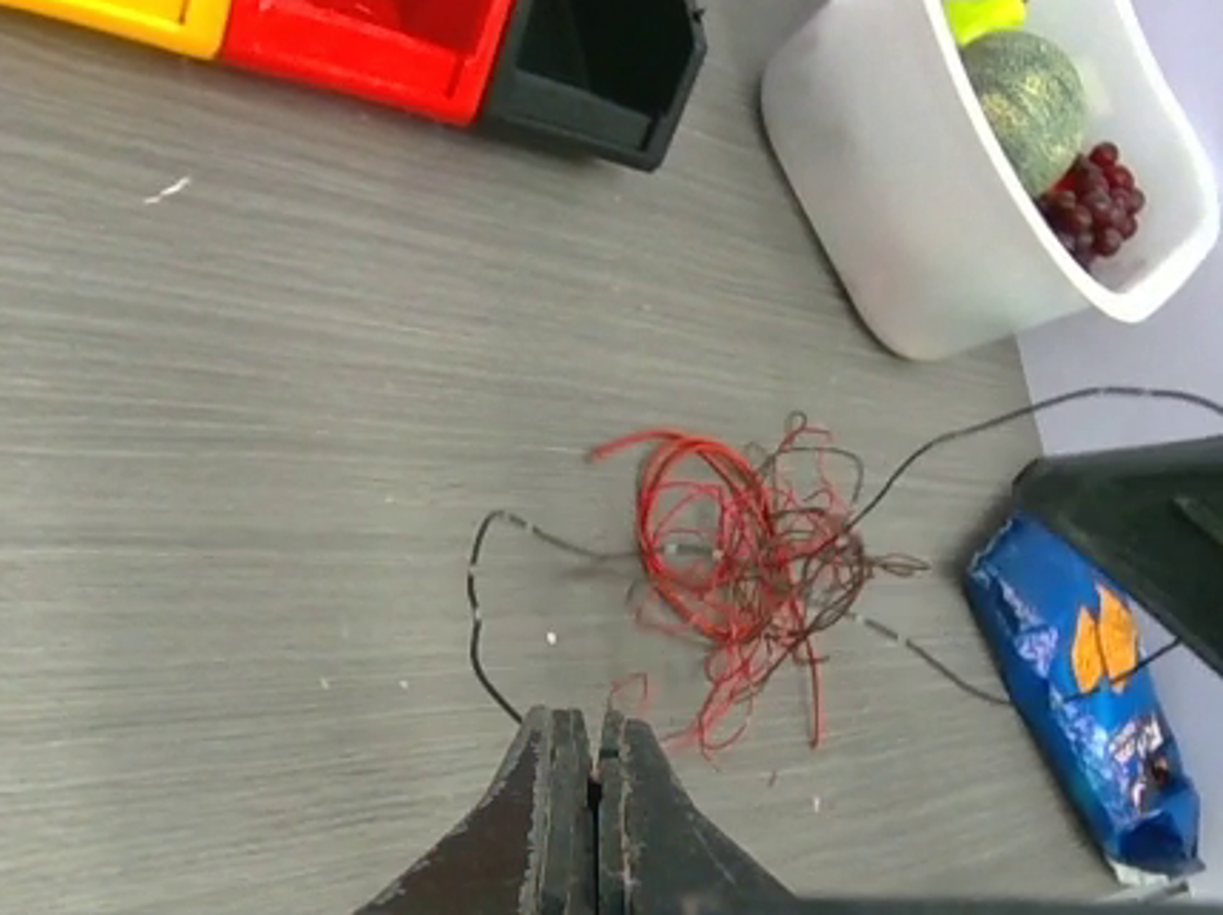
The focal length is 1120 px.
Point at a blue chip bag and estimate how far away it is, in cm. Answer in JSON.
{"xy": [1059, 622], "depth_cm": 73.7}
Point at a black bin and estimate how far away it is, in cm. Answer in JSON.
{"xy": [602, 47], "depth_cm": 60.2}
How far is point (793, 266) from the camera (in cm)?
70.4
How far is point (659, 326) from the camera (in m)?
0.60
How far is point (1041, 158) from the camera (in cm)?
75.6
